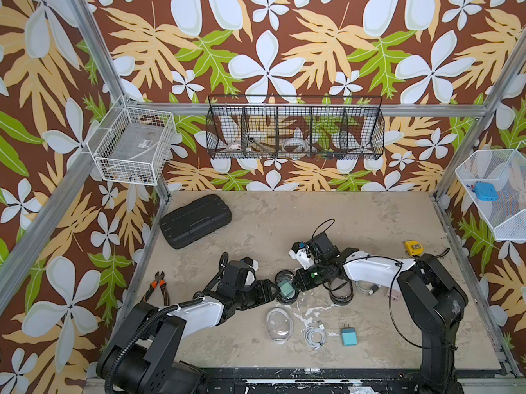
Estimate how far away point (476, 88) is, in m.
0.920
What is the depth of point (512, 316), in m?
0.865
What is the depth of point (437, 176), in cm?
120.7
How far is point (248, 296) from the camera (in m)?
0.790
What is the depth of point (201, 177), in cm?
121.0
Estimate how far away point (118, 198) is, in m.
0.934
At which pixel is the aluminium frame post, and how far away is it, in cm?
(124, 89), 91.6 cm
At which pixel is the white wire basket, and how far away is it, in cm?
(135, 145), 87.1 cm
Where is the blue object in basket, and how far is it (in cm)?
(485, 190), 87.5 cm
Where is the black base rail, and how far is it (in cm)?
(197, 391), 65.6 cm
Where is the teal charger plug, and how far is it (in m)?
(349, 334), 0.851 m
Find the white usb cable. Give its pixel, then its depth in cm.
(308, 335), 85.6 cm
